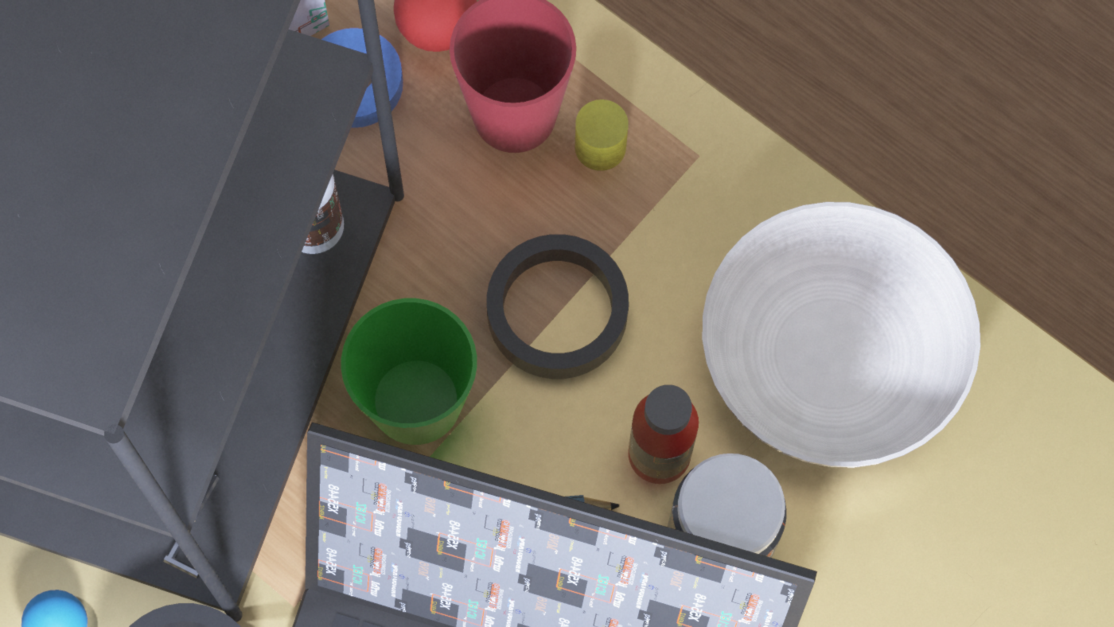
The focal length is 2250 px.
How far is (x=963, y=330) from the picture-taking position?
5.044 ft

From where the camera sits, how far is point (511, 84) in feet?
5.34

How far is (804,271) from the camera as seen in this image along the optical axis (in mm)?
1578

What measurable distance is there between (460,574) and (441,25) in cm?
40.6

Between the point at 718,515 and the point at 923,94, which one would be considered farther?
the point at 923,94

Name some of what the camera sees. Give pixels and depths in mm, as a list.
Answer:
- cup (513, 69): 1620 mm

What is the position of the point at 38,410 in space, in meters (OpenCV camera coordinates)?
(-0.250, 0.047, 1.085)

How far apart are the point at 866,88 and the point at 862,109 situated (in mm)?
27

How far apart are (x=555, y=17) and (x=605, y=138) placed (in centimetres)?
9.5

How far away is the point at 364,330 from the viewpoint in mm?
1488

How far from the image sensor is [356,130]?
5.318 feet

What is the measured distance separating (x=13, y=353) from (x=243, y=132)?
0.522ft

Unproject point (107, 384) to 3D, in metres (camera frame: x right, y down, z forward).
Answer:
(-0.217, 0.034, 1.086)

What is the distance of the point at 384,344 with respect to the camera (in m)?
1.53

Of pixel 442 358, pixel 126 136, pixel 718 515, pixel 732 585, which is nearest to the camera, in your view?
pixel 126 136

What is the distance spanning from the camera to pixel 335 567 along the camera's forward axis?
4.816ft

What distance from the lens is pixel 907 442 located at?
1516 mm

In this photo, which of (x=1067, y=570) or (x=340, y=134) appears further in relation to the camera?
(x=1067, y=570)
